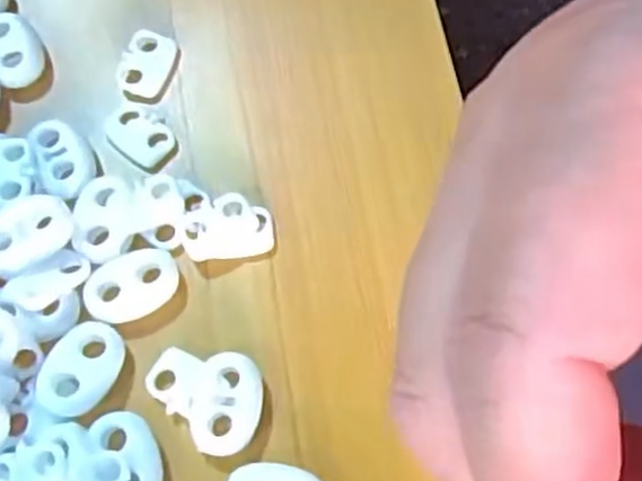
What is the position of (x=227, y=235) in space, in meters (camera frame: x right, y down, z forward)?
(-0.022, -0.001, 0.199)

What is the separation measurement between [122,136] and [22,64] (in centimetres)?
3.4

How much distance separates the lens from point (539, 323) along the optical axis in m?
0.088

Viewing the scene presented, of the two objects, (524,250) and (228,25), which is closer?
(524,250)

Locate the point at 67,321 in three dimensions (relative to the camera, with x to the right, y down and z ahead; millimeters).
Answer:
(-58, 19, 192)

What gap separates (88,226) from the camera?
0.654ft

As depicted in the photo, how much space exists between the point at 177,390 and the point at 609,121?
0.406 ft

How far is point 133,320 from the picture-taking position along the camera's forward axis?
0.194m

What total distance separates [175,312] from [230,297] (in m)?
0.013

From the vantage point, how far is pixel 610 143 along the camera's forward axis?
92 mm

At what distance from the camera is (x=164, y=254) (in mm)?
198

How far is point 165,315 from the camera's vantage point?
0.642 ft

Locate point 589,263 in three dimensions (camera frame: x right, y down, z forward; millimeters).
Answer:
(29, 2, 89)

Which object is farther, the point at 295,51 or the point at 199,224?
the point at 295,51

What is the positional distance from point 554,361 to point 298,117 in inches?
5.51

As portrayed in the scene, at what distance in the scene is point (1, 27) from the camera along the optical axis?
221mm

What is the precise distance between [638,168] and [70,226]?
14.3 cm

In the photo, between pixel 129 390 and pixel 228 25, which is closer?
pixel 129 390

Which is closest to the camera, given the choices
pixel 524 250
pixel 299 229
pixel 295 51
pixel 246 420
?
pixel 524 250

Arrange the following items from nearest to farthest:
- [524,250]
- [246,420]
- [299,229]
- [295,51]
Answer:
[524,250], [246,420], [299,229], [295,51]

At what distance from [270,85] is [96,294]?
2.81 inches

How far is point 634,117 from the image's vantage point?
0.304ft

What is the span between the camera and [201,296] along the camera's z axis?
0.197 m
